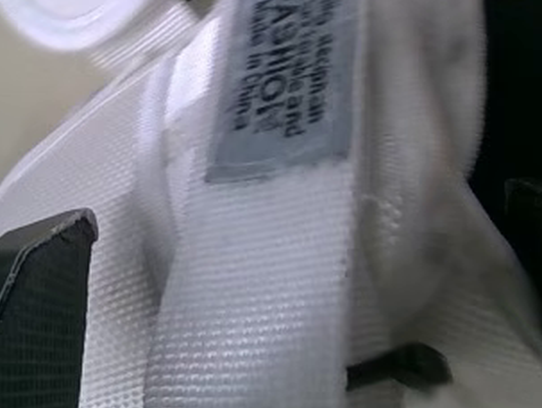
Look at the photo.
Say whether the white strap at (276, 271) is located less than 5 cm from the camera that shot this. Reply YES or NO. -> NO.
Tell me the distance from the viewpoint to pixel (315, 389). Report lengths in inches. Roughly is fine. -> 3 in.
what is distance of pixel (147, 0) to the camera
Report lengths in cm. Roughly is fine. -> 14 cm.
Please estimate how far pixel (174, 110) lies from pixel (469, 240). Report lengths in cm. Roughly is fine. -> 6 cm.
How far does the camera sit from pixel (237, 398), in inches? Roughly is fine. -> 3 in.
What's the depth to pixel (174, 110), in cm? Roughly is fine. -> 12 cm.
